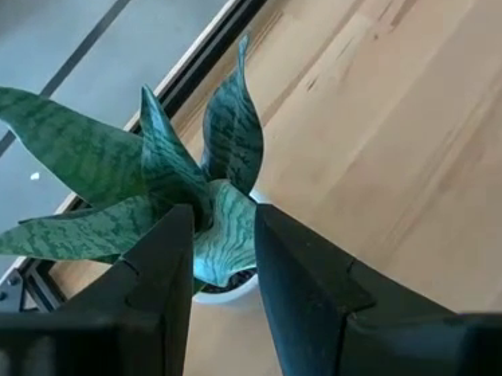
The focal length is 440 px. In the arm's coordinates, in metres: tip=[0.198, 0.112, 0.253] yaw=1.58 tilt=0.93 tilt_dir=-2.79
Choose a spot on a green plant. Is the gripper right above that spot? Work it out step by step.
Green plant: at (133, 172)
Spot straight below the gripper: (353, 336)
Offset right in the picture ≈ -0.093 m
Offset up in the picture ≈ 0.079 m
Picture right, in the arm's axes = (cos(yaw), sin(yaw)) = (cos(1.58), sin(1.58)) = (-0.009, 1.000)
Picture up, in the arm's axes = (-sin(yaw), cos(yaw)) = (-1.000, -0.009)
Move = offset right * picture right + offset up * picture up = -0.093 * (-0.009, 1.000) + 0.079 * (-1.000, -0.009) = (-0.078, -0.094) m
Goal = tip + move = (0.198, 0.112) + (-0.078, -0.094) = (0.120, 0.018) m
Distance to move = sqrt((-0.078)^2 + (-0.094)^2) = 0.122 m
Lined up (within 0.02 m)? 0.122 >= 0.02, so no
